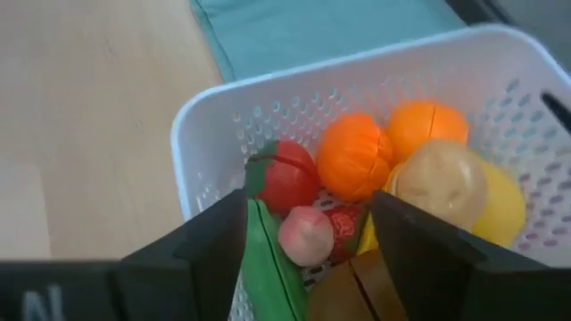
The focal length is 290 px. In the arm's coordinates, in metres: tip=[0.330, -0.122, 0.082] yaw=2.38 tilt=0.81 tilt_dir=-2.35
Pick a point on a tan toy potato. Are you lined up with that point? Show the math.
Tan toy potato: pixel (441, 179)
Spot straight below the gripper: (302, 234)
Gap right in the picture ≈ 0.064 m
Gap up in the picture ≈ 0.020 m
Picture right, in the arm's axes = (cos(yaw), sin(yaw)) = (cos(2.38), sin(2.38)) = (-0.724, 0.690)
Picture up, in the arm's axes = (-sin(yaw), cos(yaw)) = (-0.690, -0.724)
Move = gap right * picture right + gap up * picture up = 0.064 * (-0.724, 0.690) + 0.020 * (-0.690, -0.724) = (-0.060, 0.030) m
New position = tip + move = (0.330, -0.122) + (-0.060, 0.030) = (0.270, -0.092) m
Distance to move = sqrt((-0.060)^2 + 0.030^2) = 0.067 m
Lined up (within 0.02 m)? 0.067 >= 0.02, so no
